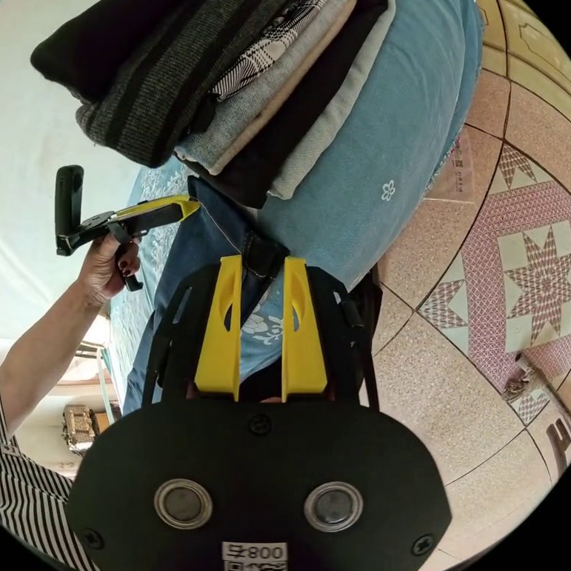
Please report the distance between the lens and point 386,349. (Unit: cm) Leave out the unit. 81.5
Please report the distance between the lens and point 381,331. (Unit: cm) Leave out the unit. 83.1
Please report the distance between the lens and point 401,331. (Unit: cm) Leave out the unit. 78.2
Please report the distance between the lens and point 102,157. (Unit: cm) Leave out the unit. 65.7
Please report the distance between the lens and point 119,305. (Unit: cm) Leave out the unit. 93.3
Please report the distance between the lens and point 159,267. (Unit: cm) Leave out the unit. 48.4
